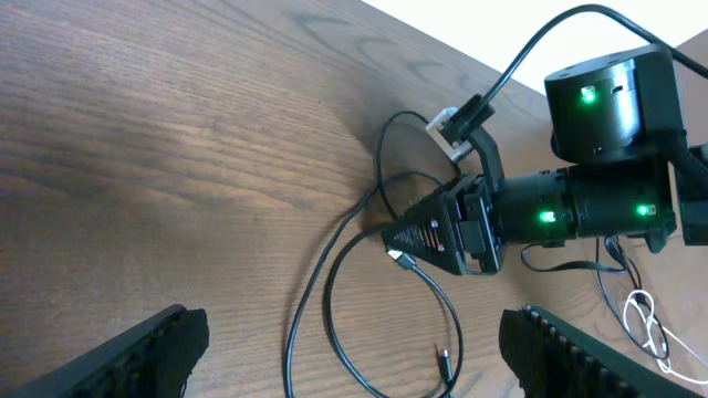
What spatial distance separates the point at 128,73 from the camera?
0.28 metres

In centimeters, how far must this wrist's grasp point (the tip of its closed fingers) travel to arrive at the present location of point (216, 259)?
20.0

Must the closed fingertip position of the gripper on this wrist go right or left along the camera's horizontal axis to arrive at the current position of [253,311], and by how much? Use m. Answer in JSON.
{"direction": "left", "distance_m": 0.076}

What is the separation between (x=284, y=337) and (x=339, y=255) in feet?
0.29

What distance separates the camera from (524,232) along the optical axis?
276mm

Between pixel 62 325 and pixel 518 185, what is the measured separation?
1.034 ft

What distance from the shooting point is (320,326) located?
0.29 meters

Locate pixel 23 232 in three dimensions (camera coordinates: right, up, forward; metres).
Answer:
(-0.193, -0.019, 0.206)

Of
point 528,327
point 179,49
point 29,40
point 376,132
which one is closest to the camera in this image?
point 528,327

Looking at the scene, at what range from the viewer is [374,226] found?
37.6 cm

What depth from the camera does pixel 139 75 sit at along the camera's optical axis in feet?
0.94

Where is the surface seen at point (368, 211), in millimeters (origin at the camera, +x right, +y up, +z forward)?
(13, -13, 380)

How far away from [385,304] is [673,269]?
856 millimetres

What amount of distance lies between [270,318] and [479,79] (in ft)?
2.05

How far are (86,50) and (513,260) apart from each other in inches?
21.06

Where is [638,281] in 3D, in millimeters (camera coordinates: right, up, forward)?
(633, -185, 797)

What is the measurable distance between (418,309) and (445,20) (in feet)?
1.65

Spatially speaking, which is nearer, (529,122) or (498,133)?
(498,133)

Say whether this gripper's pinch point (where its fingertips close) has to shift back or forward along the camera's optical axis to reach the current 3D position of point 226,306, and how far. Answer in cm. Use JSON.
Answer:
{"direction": "forward", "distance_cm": 16.2}

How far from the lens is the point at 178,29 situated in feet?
1.07

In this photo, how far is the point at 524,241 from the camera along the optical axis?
0.929 feet

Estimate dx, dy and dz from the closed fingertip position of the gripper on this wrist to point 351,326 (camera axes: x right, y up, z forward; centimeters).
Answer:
(-0.4, -7.7, 21.7)

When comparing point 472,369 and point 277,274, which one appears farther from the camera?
point 472,369

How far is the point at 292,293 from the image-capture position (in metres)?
0.29

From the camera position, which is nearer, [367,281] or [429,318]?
[367,281]

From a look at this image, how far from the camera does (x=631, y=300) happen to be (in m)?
0.73

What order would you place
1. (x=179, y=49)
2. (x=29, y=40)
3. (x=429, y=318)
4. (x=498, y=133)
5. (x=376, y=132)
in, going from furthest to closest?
(x=498, y=133) → (x=376, y=132) → (x=429, y=318) → (x=179, y=49) → (x=29, y=40)
